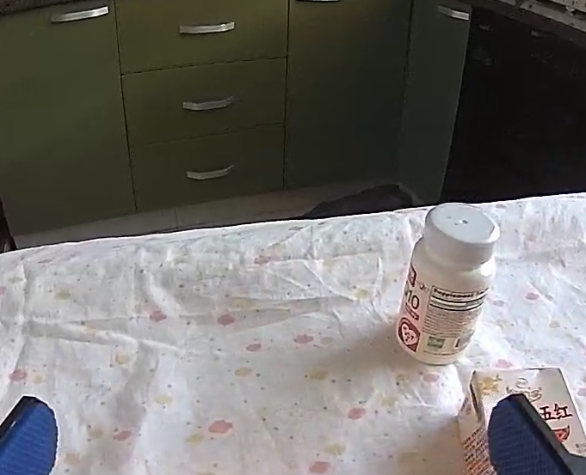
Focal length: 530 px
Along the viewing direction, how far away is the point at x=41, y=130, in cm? 129.4 centimeters.
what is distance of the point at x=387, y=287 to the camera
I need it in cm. It's 33.7 centimeters away.
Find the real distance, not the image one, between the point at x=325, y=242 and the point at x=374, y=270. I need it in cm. 3.7 centimeters or so.
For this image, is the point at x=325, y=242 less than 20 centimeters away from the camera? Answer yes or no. No.
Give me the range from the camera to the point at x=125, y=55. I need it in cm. It's 127.6 centimeters away.
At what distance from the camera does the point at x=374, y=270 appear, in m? 0.342 meters.
